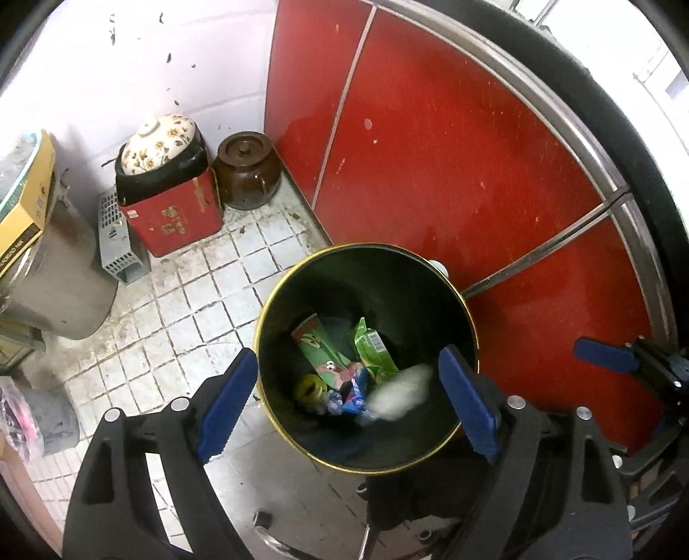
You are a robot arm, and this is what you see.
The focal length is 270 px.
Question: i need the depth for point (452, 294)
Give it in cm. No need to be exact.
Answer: Close to 29 cm.

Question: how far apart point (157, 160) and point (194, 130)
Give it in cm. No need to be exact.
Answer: The distance is about 13 cm.

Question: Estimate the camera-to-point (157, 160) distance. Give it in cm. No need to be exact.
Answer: It's about 44 cm away.

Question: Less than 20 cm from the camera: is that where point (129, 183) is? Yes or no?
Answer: No

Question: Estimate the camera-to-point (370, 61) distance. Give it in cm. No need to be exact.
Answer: Roughly 29 cm from the viewpoint.

